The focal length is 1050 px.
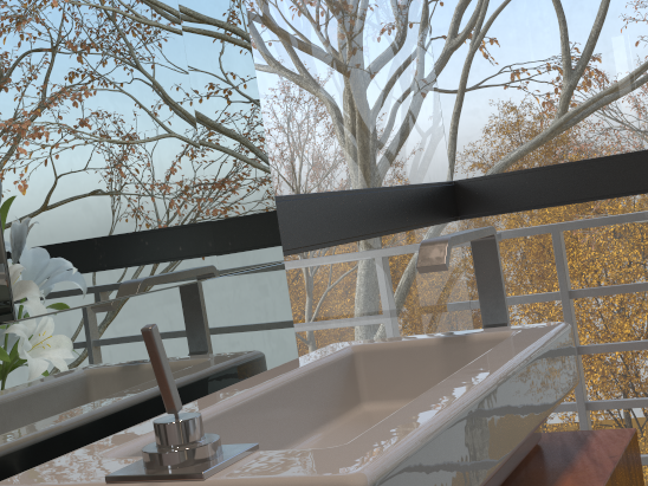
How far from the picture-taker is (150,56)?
4.13 ft

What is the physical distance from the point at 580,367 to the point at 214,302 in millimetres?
5682

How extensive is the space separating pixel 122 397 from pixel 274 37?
9.08 feet

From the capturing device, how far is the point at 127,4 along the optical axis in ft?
4.02

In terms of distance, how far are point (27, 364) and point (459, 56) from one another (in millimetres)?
4158

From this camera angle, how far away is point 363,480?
28.4 inches

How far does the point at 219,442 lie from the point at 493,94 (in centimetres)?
414

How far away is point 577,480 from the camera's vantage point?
117 cm

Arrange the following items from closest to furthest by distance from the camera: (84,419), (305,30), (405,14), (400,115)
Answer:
(84,419) → (305,30) → (400,115) → (405,14)

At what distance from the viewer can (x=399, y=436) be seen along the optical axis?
0.82 m

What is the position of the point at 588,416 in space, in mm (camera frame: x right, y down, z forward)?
(1663, 1096, 6678)

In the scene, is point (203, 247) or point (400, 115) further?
point (400, 115)

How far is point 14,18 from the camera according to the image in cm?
104

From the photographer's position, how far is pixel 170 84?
1292 millimetres

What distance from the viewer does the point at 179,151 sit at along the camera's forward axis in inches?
50.8

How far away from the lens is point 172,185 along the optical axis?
4.15 feet

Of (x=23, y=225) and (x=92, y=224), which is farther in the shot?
(x=92, y=224)

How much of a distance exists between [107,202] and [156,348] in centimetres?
37

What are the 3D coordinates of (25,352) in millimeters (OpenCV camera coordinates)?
(-292, 108, 1015)

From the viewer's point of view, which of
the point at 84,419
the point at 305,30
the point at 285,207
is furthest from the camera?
the point at 305,30

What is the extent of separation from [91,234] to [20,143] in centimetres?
13

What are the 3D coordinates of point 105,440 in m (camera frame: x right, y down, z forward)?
(-0.21, 0.19, 1.00)

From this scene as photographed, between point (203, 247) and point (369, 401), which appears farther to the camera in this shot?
point (369, 401)
